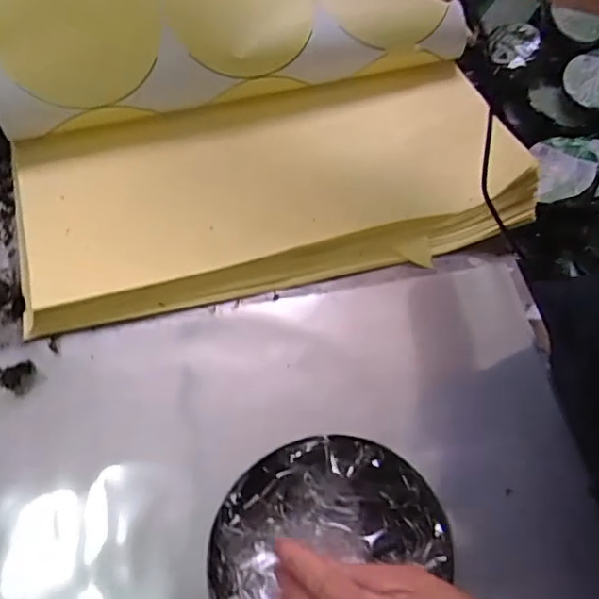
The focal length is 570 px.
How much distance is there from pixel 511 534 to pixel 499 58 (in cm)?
137.2

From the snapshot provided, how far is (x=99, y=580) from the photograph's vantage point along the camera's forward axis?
0.418m

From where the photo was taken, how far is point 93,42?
1.968 ft

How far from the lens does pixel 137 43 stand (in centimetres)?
60.9

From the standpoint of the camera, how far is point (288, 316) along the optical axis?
0.528 metres

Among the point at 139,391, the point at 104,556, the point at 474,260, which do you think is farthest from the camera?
the point at 474,260

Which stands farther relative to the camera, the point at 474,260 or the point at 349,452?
the point at 474,260

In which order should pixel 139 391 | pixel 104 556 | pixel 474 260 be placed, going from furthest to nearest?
pixel 474 260 > pixel 139 391 > pixel 104 556

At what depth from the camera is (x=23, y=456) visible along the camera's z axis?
45.9 cm

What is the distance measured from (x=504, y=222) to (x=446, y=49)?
0.226m

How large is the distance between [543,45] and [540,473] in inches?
54.48

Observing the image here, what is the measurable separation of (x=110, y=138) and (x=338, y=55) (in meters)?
0.263

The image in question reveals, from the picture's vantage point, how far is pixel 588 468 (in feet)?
1.556

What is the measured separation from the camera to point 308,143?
2.032 ft

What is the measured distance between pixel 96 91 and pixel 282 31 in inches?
8.90

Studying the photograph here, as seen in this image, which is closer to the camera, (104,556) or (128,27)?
(104,556)

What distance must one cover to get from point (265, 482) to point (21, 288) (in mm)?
280

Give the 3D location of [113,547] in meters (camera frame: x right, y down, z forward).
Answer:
(-0.137, 0.183, 0.425)

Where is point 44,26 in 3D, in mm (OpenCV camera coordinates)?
(-251, -269, 572)

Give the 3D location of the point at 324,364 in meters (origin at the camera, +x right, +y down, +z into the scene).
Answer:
(0.023, 0.059, 0.517)

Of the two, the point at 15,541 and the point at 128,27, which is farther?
the point at 128,27

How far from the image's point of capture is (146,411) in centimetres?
48.0

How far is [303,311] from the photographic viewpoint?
533 mm
